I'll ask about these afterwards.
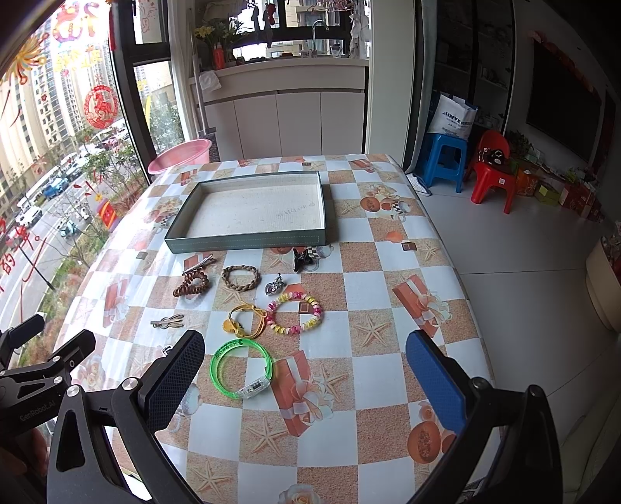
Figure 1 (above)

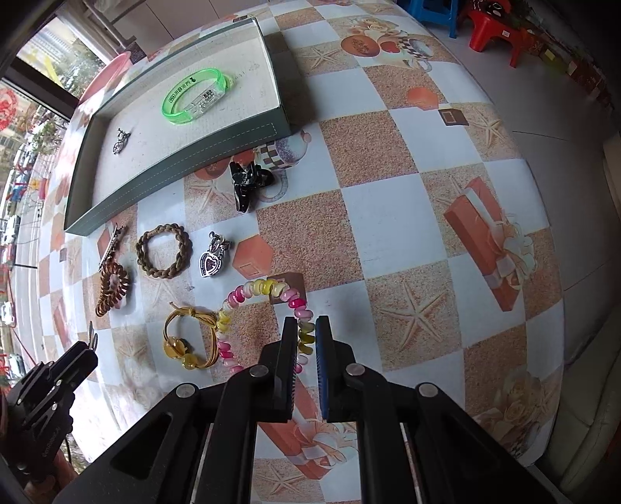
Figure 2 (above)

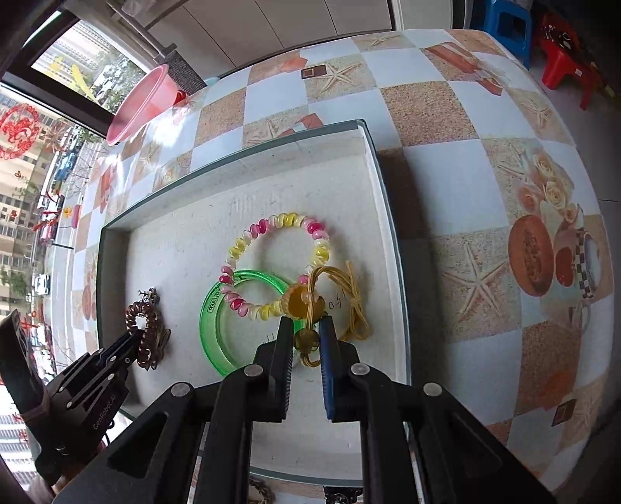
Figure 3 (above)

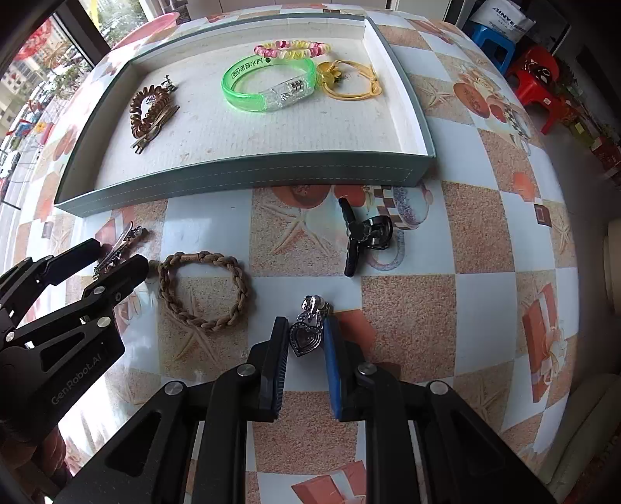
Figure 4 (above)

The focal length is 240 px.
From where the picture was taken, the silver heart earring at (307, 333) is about 12.4 cm away.
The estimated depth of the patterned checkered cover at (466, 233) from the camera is 13.4 cm.
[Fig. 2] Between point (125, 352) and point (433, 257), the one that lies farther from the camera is point (125, 352).
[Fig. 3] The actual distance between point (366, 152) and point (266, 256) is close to 9.7 cm.
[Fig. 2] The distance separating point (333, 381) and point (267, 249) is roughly 11.4 cm.
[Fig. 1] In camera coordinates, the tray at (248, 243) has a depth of 38.9 cm.
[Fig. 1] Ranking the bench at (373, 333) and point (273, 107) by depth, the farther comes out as point (273, 107).
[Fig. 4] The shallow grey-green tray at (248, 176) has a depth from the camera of 12.7 cm.
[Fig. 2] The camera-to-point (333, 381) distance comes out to 7.1 cm.
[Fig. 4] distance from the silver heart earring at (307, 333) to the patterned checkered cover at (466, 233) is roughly 12.3 cm
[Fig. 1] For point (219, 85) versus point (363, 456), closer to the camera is point (363, 456).
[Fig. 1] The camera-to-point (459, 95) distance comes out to 116.8 cm.
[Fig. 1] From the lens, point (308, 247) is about 39.6 cm away.
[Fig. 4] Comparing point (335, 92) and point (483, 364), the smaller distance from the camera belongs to point (483, 364).
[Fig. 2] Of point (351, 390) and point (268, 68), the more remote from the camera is point (268, 68).
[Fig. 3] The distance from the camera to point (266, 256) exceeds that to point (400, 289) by 5.6 cm.
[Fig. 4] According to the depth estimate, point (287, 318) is 12.9 cm from the camera.
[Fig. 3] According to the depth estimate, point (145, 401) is 18.8 cm from the camera.
